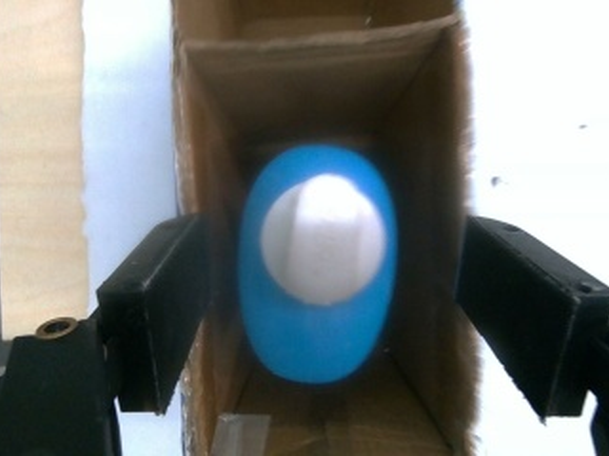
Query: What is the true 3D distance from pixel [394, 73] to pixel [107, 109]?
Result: 23.9 cm.
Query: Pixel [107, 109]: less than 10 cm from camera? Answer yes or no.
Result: No.
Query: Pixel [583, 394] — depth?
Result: 7.3 cm.
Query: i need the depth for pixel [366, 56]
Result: 15.2 cm.
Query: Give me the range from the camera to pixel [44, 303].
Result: 32.2 cm.
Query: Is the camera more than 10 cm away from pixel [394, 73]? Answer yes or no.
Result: Yes.
